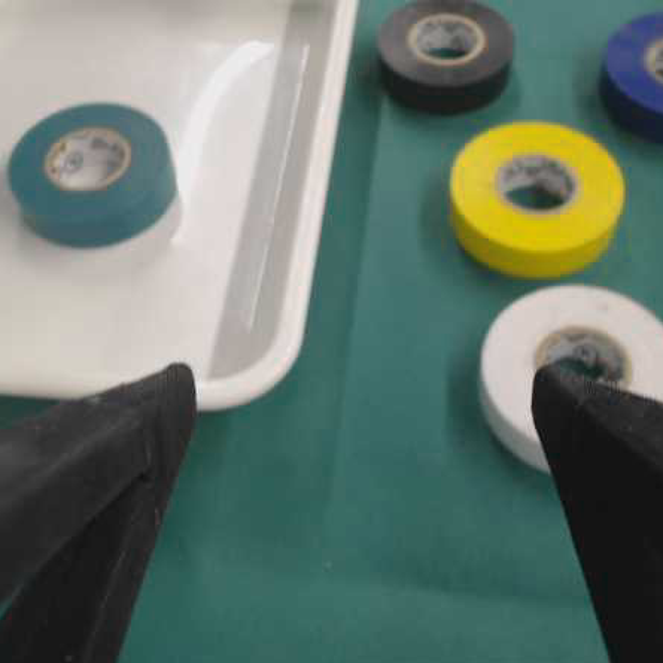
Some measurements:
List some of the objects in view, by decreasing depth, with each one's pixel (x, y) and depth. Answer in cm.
1. black tape roll: [437, 55], 49.0 cm
2. yellow tape roll: [532, 200], 43.1 cm
3. blue tape roll: [100, 175], 42.9 cm

